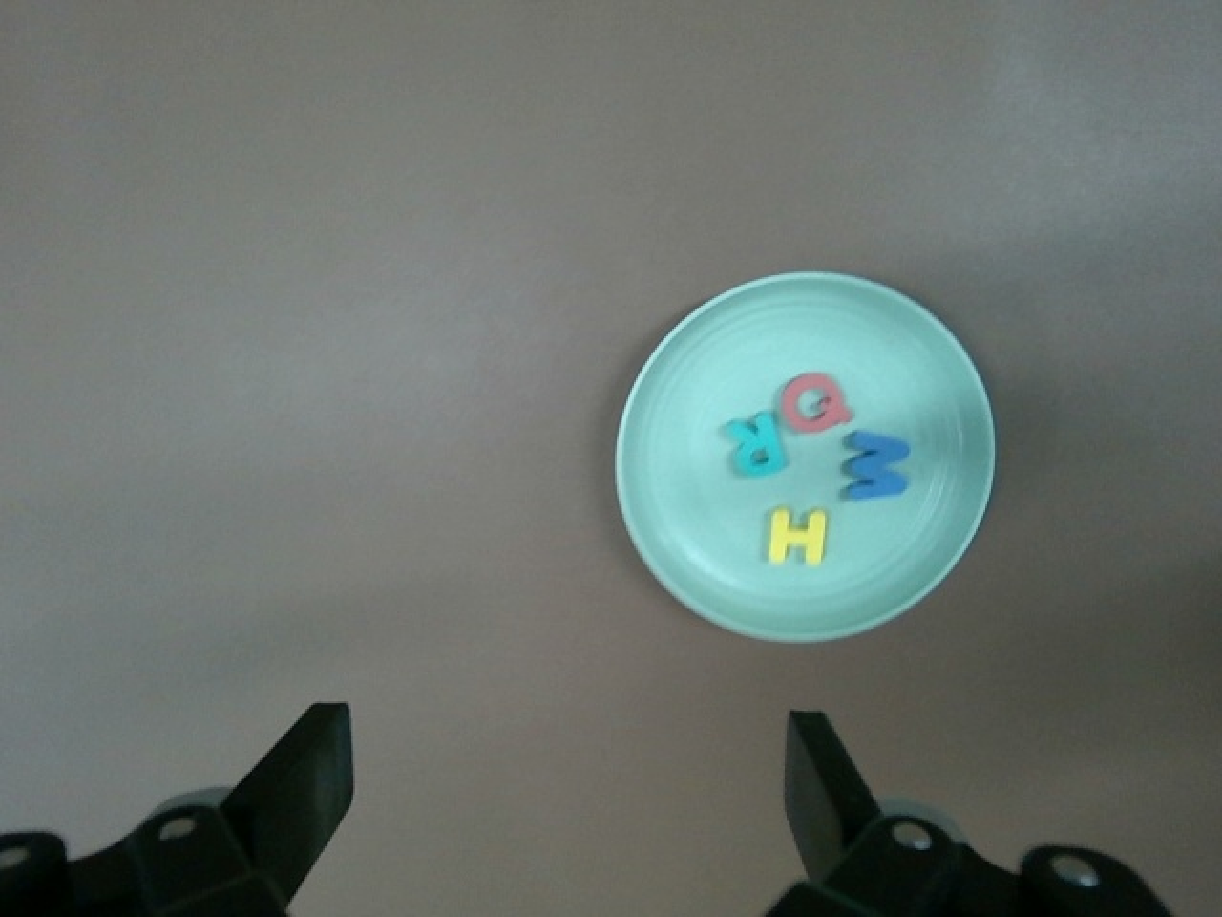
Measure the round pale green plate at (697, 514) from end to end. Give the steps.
Real size ≈ 19.9 cm
Edge pixels: (617, 457), (993, 457)
Size in pixels = 993 − 617 = 376 px
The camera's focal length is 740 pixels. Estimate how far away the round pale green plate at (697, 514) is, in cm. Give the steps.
Depth = focal length × real size / size in pixels = 740 × 19.9 / 376 = 39.2 cm
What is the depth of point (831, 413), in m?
0.41
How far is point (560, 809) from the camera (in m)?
0.47
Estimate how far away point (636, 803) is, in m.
0.47
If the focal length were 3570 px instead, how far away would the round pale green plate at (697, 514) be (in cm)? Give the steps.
Depth = focal length × real size / size in pixels = 3570 × 19.9 / 376 = 188.9 cm
